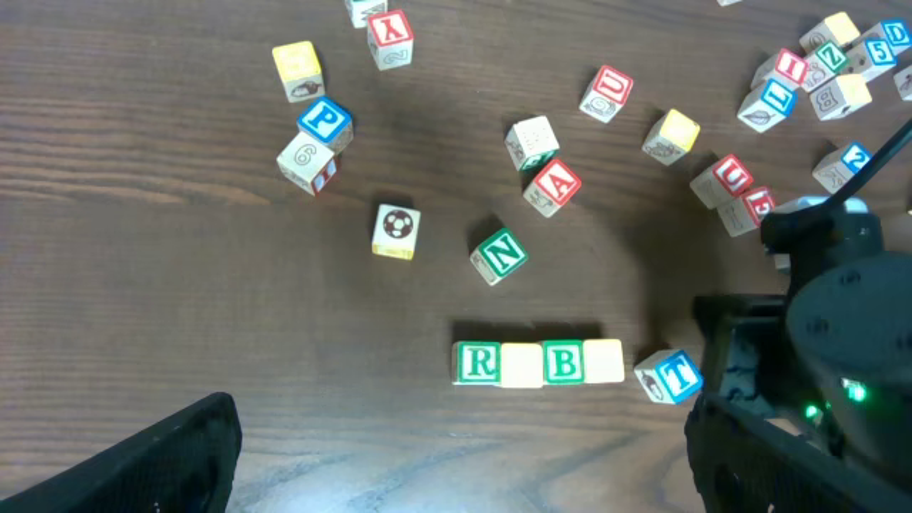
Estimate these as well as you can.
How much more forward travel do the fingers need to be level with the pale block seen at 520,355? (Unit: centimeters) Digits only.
18.8
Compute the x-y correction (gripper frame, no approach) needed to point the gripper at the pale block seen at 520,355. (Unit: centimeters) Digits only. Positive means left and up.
(-4.4, -13.1)
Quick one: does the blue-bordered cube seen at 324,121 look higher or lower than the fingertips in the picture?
higher
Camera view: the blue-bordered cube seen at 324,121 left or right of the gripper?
left
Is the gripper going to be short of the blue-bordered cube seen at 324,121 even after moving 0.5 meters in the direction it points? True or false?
false
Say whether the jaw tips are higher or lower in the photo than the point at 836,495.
higher
